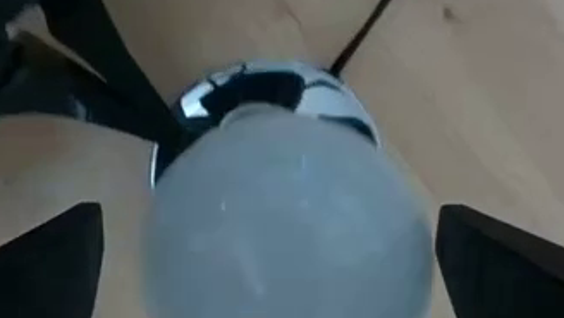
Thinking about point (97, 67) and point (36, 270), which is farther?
point (97, 67)

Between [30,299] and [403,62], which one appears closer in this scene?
[30,299]

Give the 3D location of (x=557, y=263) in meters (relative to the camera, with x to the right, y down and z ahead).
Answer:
(0.038, 0.014, 0.083)

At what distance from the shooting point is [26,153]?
0.246 m

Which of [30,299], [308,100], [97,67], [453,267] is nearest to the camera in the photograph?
[30,299]

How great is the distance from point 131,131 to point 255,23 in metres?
0.078

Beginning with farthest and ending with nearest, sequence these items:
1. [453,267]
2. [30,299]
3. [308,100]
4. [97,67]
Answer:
[308,100] > [97,67] > [453,267] > [30,299]

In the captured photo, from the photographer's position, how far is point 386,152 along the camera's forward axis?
262 millimetres

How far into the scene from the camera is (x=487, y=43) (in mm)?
259

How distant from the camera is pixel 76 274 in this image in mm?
88

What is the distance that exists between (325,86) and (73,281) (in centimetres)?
17.9

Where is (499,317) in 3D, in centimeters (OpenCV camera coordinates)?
(3.3, 2.4, 9.2)

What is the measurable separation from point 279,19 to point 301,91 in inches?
1.37

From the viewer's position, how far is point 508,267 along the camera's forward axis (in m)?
0.089

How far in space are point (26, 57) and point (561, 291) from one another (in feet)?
0.545

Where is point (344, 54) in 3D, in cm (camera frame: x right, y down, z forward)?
(2.8, -4.8, 25.5)

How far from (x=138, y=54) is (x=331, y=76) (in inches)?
3.46

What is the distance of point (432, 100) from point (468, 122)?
0.019 m

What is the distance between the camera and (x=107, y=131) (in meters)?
0.247

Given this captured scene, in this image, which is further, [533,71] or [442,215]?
[533,71]

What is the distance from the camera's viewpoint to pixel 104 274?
257 millimetres

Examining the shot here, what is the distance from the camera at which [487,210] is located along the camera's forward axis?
0.267m

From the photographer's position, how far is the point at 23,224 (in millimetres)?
250
